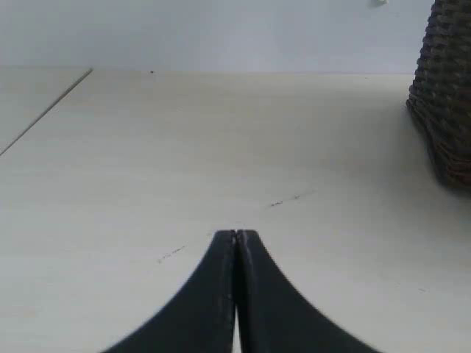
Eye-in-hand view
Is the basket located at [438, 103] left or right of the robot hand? right
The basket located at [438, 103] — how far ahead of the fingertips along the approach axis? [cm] 34.3
